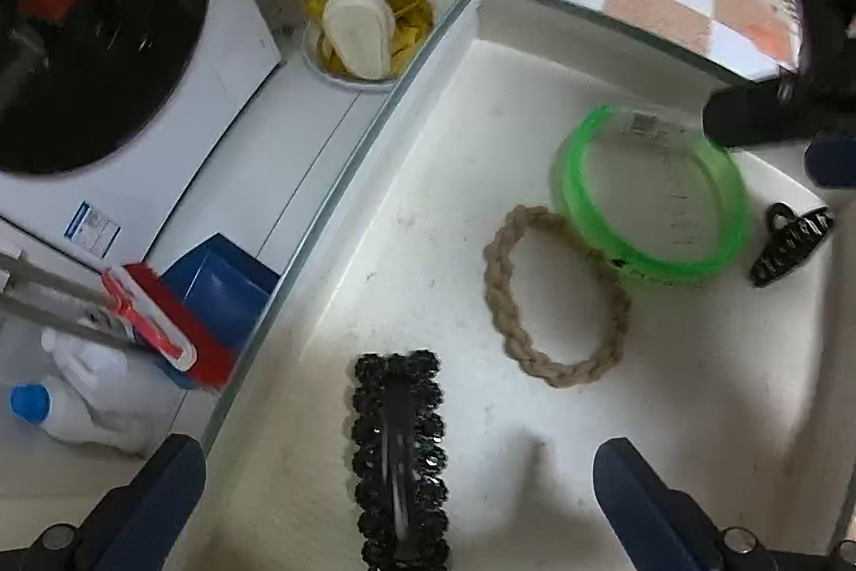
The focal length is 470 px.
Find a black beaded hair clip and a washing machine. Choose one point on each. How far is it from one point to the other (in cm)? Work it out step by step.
Black beaded hair clip: at (397, 397), depth: about 14.5 cm
Washing machine: at (75, 43), depth: about 44.8 cm
Gap across the image: about 58.6 cm
Depth gap = 44.8 - 14.5 = 30.3 cm
Distance = sqrt(gap across the image^2 + depth gap^2) = sqrt(58.6^2 + 30.3^2) = 66.0 cm
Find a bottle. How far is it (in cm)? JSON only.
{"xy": [50, 403], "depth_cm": 55.1}
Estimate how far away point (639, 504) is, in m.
0.079
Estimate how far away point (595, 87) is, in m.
0.177
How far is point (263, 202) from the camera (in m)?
0.846
